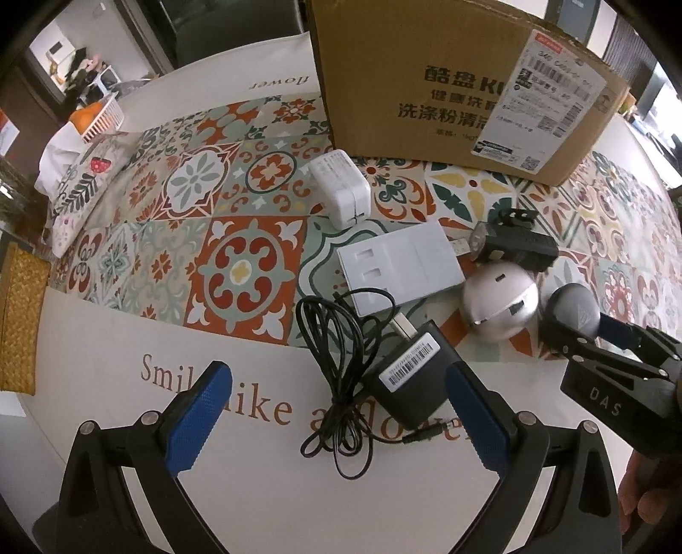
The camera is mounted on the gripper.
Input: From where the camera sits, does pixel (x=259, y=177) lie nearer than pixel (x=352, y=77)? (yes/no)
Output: No.
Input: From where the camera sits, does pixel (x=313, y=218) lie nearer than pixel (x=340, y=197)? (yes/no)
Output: No.
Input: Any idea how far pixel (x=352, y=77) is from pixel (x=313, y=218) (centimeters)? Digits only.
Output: 11.2
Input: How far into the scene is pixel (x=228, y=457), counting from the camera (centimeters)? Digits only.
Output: 15.5
